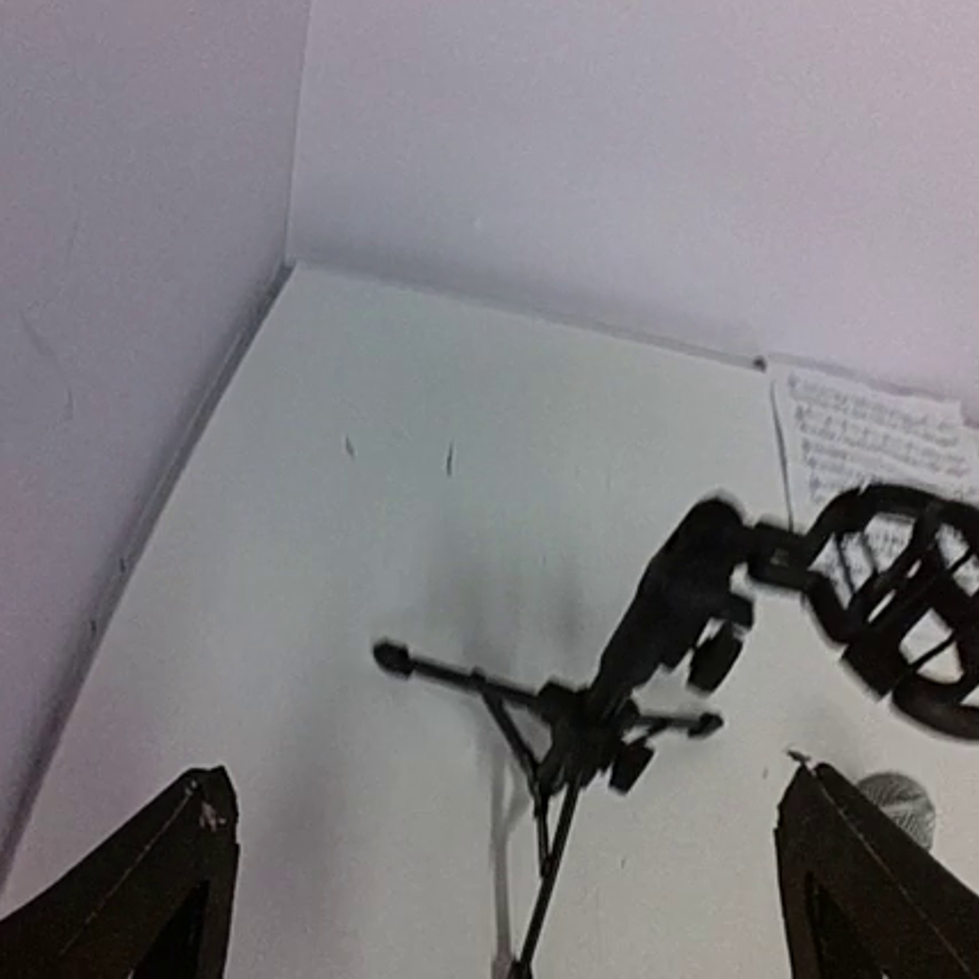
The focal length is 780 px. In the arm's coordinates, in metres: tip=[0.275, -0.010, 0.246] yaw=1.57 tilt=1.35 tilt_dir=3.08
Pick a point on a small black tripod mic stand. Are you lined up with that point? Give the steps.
Small black tripod mic stand: pixel (716, 613)
Where the gripper would land if lowered straight down: below the image
Gap right in the image ≈ 0.076 m
Gap up in the image ≈ 0.093 m
Image right, in the arm's axes = (cos(yaw), sin(yaw)) = (cos(1.57), sin(1.57)) = (0.001, 1.000)
Image up, in the arm's axes = (-sin(yaw), cos(yaw)) = (-1.000, 0.001)
Move = gap right × image right + gap up × image up = 0.076 × (0.001, 1.000) + 0.093 × (-1.000, 0.001) = (-0.093, 0.076) m
New position = tip + move = (0.275, -0.010) + (-0.093, 0.076) = (0.182, 0.066) m
Length of the move = √((-0.093)² + 0.076²) = 0.120 m
Lined up (within 0.02 m)? 0.120 ≥ 0.02, so no
